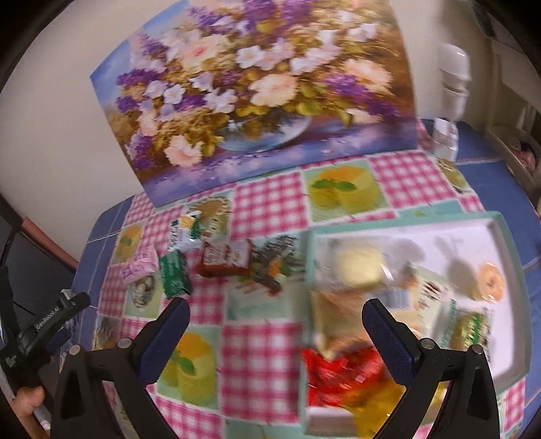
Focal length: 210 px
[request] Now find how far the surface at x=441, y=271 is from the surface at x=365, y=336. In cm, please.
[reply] I'd say 14.8 cm.
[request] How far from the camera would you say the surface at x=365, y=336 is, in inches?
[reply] 5.5 in.
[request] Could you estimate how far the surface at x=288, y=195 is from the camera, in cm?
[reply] About 33.5 cm.
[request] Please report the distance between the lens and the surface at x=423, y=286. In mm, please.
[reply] About 174 mm from the camera.
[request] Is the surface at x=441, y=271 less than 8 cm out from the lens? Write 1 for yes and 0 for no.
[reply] 0
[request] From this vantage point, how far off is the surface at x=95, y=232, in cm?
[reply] I'd estimate 56.7 cm.
